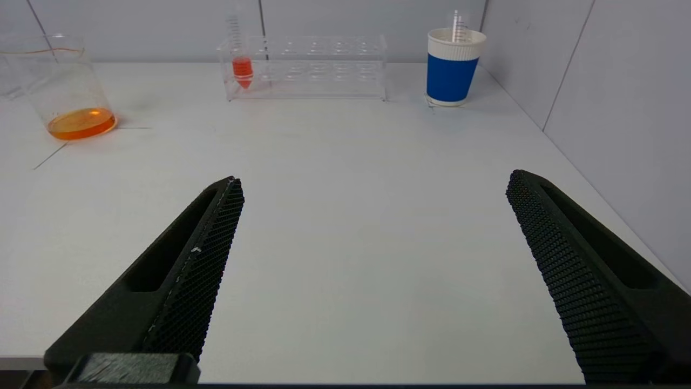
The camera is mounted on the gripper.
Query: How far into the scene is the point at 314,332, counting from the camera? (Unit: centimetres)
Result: 23.0 centimeters.
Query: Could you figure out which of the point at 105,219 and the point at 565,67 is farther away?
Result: The point at 565,67.
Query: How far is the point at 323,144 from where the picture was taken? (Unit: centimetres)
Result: 41.9 centimeters.
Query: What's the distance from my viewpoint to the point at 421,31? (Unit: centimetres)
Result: 64.0 centimeters.
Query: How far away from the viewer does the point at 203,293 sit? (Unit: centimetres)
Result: 9.1 centimeters.
